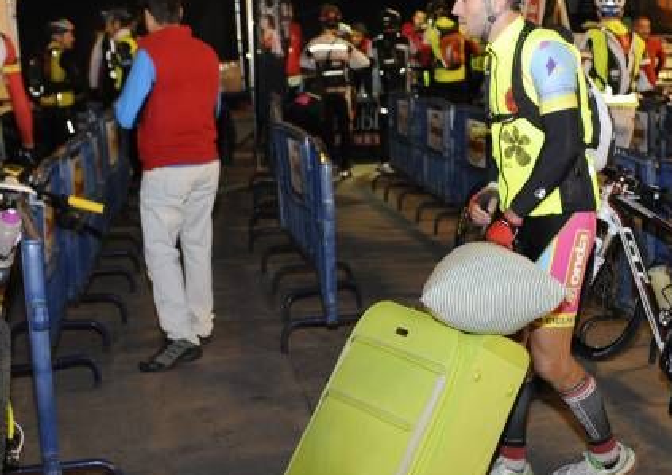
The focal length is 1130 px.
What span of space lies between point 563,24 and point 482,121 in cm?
925

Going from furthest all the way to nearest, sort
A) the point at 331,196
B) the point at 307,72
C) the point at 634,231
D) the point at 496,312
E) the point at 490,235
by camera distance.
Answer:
the point at 307,72 > the point at 331,196 > the point at 634,231 > the point at 490,235 > the point at 496,312

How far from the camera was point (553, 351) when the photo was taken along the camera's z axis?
4364 mm

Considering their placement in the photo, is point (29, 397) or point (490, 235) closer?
point (490, 235)

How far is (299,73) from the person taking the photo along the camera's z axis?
47.0 ft

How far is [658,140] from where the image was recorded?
10066 millimetres

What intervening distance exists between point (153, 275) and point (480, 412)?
3.41m

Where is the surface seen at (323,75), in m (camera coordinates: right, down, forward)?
(-0.15, -2.00, 14.03)

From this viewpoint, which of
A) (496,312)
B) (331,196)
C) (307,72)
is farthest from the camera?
(307,72)

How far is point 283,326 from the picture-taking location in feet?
23.5

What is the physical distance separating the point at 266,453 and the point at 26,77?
486 inches

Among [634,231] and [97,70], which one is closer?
[634,231]

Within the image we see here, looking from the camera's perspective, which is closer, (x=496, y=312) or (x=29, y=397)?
(x=496, y=312)

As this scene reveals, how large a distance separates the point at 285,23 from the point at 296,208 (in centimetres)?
471

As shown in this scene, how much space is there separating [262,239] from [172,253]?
4.07 m

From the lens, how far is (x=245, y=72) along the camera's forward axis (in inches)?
737

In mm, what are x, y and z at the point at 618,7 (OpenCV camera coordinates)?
(2642, -2157, 10401)

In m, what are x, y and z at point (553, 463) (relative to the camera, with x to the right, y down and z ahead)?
(1.01, 1.05, 5.13)

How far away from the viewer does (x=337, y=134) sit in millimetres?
15456

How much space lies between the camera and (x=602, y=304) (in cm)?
692

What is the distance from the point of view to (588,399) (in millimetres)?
4509

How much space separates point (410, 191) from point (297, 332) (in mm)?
5146

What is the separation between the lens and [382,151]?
1552 centimetres
